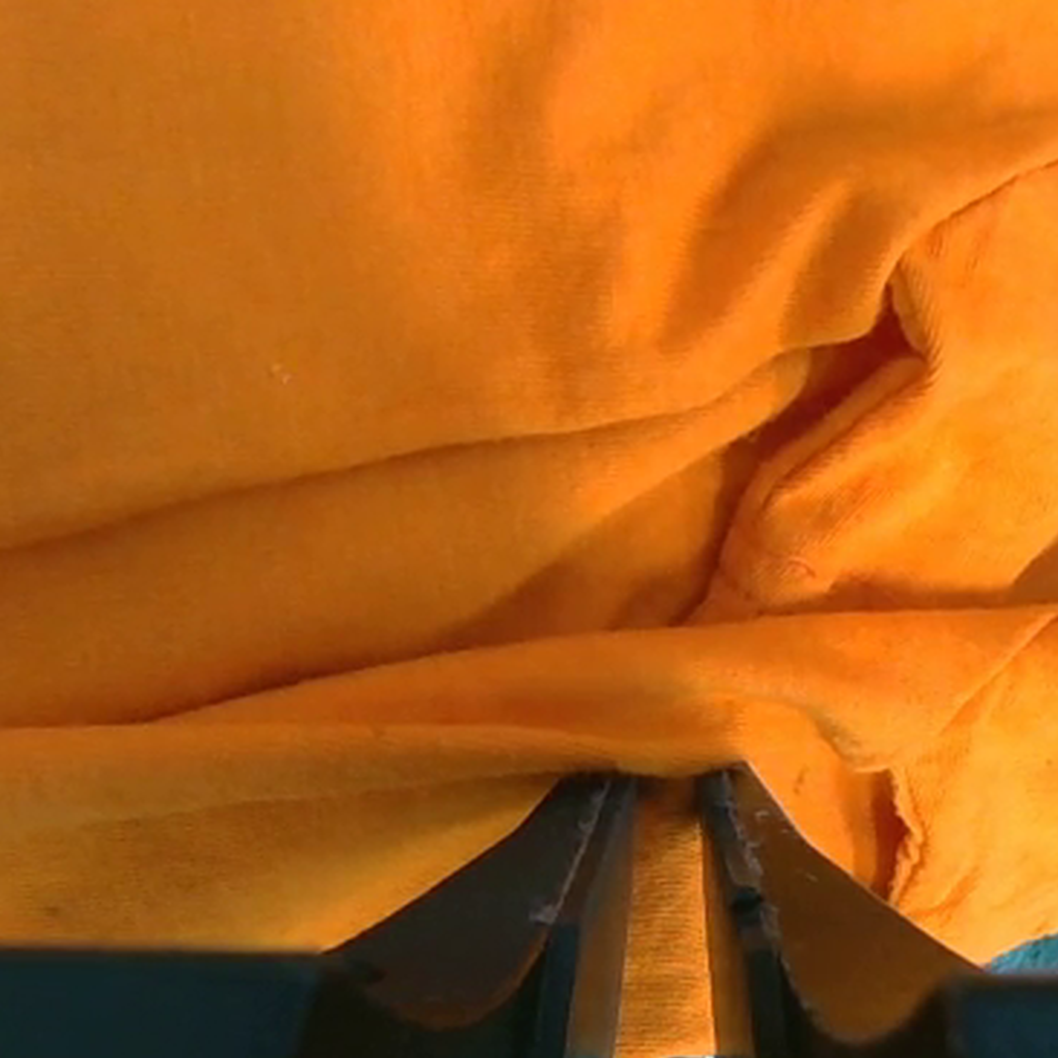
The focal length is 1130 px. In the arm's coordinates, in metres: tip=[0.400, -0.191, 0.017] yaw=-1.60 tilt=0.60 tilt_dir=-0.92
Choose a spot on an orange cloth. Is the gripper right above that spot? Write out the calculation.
Orange cloth: pixel (351, 383)
Going straight down, the gripper lands at: (657, 772)
Offset right in the picture ≈ -0.032 m
Offset up in the picture ≈ 0.055 m
Picture right, in the arm's axes = (cos(yaw), sin(yaw)) = (cos(-1.60), sin(-1.60)) = (-0.029, -1.000)
Picture up, in the arm's axes = (-sin(yaw), cos(yaw)) = (1.000, -0.029)
Move = offset right × picture right + offset up × picture up = -0.032 × (-0.029, -1.000) + 0.055 × (1.000, -0.029) = (0.056, 0.030) m
Target = tip + move = (0.400, -0.191) + (0.056, 0.030) = (0.456, -0.161) m
Distance to move = √(0.056² + 0.030²) = 0.064 m
Lined up (within 0.02 m)? 0.064 ≥ 0.02, so no
